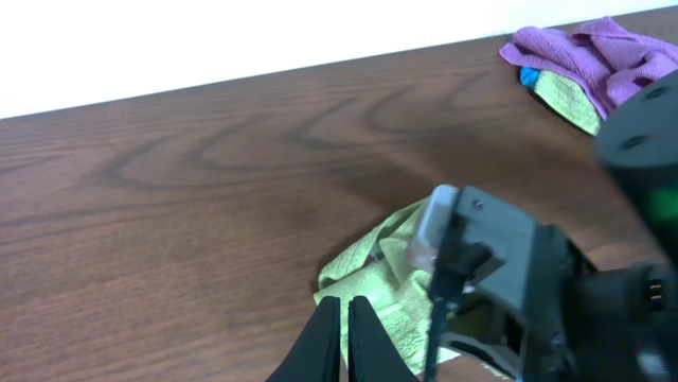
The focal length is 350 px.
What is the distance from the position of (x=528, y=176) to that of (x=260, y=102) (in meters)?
0.332

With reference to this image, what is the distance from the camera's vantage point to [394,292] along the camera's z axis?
0.284m

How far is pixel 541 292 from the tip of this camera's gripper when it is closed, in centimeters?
10.3

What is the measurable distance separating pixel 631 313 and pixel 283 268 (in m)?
0.257

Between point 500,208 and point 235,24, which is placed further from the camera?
point 235,24

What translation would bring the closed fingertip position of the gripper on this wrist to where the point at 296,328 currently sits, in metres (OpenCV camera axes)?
(-0.039, 0.087, 0.207)

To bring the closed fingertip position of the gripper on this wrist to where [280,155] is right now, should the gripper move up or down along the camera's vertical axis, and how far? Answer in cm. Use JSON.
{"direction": "up", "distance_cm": 7.4}

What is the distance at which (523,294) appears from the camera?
0.473 ft

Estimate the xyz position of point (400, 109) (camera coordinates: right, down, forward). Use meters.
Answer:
(0.075, -0.102, 0.433)

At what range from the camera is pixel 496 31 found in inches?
21.07

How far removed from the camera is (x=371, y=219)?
0.359 metres

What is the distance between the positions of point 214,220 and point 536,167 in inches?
14.71

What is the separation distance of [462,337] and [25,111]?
0.487m

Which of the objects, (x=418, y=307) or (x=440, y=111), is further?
(x=440, y=111)

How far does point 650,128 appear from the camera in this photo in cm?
9.3

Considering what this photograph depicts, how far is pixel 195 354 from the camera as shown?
0.284 meters

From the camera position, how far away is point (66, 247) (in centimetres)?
31.2

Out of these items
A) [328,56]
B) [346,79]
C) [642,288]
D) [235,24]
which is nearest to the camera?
[642,288]

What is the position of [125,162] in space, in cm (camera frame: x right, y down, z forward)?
(-22.6, -3.0, 35.8)

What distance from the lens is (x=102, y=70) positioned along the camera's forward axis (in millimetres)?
397

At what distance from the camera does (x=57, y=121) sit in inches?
14.64

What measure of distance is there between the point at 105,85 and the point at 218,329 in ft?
1.051

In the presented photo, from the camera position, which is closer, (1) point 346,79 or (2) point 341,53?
(1) point 346,79

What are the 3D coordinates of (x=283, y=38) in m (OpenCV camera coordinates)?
(-0.075, -0.195, 0.439)

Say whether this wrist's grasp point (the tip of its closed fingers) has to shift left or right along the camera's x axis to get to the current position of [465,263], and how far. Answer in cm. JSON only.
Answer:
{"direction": "right", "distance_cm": 5.3}

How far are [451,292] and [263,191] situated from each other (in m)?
0.253

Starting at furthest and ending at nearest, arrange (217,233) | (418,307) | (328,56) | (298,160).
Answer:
(328,56) > (298,160) > (217,233) > (418,307)
